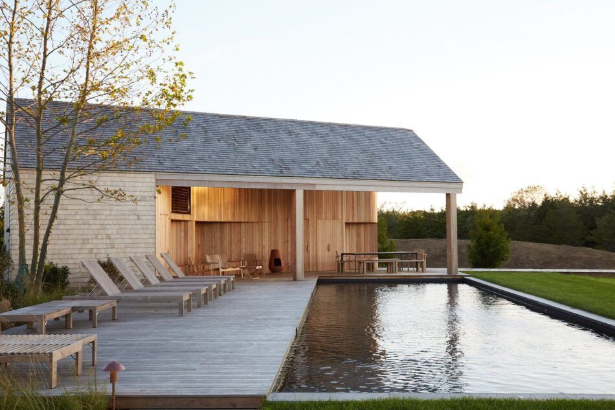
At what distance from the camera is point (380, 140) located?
19672mm

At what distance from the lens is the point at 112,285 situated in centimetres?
977

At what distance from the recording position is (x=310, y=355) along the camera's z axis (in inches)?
274

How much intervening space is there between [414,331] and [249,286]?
6.78 metres

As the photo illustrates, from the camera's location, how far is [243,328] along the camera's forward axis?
7957mm

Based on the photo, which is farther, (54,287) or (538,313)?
(54,287)

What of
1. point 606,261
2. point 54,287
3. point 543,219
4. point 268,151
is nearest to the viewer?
point 54,287

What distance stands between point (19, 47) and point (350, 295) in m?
8.92

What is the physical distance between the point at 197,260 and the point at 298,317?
1062 cm

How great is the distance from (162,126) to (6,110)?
14.7 feet

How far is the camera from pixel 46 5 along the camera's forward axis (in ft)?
37.9

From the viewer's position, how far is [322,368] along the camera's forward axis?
245 inches

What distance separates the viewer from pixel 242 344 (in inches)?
266

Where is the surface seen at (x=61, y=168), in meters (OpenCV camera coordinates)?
(-5.48, -0.81, 12.79)

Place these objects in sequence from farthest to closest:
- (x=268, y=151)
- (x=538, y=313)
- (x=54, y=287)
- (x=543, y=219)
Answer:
1. (x=543, y=219)
2. (x=268, y=151)
3. (x=54, y=287)
4. (x=538, y=313)

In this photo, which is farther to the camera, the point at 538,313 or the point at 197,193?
the point at 197,193

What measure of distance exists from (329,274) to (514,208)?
28.8 m

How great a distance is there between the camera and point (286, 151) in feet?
57.1

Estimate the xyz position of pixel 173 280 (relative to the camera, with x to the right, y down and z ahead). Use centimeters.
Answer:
(-294, 165, 1259)

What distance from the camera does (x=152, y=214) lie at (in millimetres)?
14883

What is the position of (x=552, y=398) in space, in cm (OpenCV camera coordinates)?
(196, 154, 458)

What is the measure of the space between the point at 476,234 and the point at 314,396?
794 inches

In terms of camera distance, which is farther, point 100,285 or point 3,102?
point 3,102
